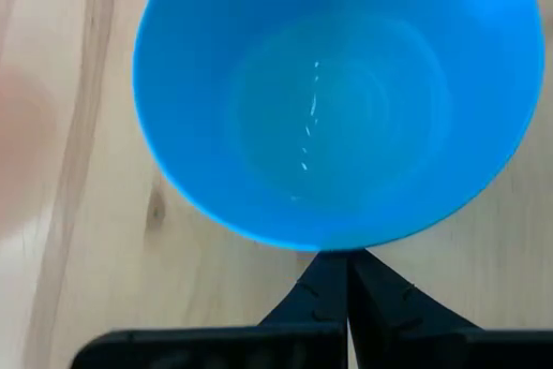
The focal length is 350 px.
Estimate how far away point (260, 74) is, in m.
0.14
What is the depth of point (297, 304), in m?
0.07
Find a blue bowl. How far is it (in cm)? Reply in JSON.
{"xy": [337, 112], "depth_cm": 14.4}
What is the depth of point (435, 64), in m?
0.13
